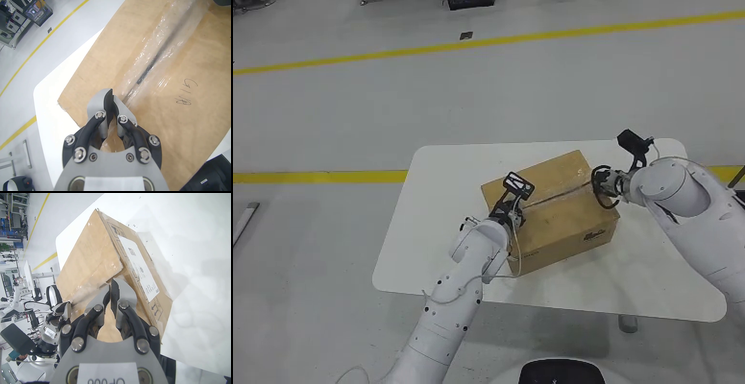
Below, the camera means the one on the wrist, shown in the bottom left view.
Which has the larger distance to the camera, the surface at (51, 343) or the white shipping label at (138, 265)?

Comparing how far the surface at (51, 343) and the white shipping label at (138, 265) are from the camera, the farther is the surface at (51, 343).

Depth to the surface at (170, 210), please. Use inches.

Along the camera's viewing axis, the surface at (170, 210) is 7.6 inches out.

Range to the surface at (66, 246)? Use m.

The distance between the lens and the surface at (66, 246) is 0.535 metres.

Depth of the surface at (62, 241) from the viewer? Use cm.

The distance between the lens and the surface at (62, 241) is 55.8 centimetres.

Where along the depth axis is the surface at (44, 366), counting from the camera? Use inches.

The z-distance from the camera to the surface at (44, 366) is 8.6 inches.

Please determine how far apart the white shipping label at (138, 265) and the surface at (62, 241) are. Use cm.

The surface at (62, 241) lies at a distance from the white shipping label at (138, 265) of about 60.0 centimetres.

